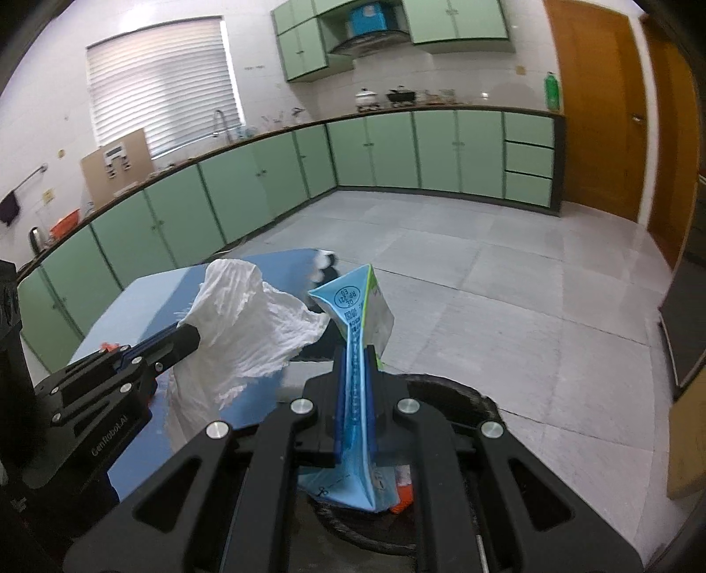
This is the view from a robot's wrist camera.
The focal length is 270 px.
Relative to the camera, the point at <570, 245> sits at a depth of 1.213 metres.
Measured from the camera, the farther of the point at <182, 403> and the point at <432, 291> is the point at <432, 291>.
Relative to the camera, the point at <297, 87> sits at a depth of 2.383 metres.
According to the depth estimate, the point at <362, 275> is 0.137 metres from the camera.
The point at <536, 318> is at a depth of 0.878 metres.
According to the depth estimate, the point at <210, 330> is 0.151 metres from the camera.
